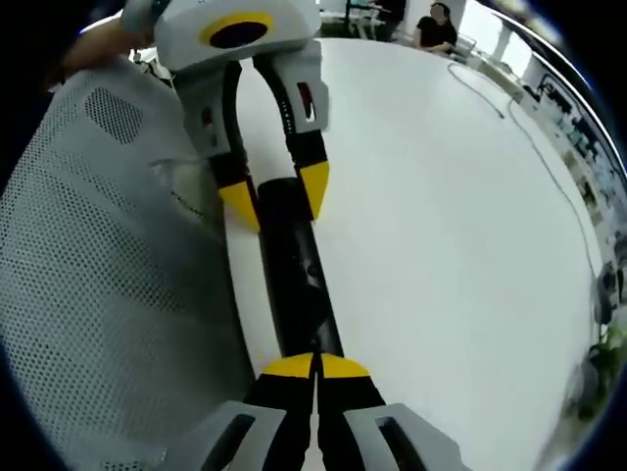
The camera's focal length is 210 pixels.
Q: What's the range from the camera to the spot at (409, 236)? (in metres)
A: Roughly 0.16 m
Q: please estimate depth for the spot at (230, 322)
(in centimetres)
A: Roughly 15 cm
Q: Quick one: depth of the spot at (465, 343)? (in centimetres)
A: Roughly 13 cm
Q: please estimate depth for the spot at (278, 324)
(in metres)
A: Roughly 0.14 m
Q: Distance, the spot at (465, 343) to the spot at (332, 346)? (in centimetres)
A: Roughly 12 cm
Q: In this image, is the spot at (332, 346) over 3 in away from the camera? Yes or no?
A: Yes
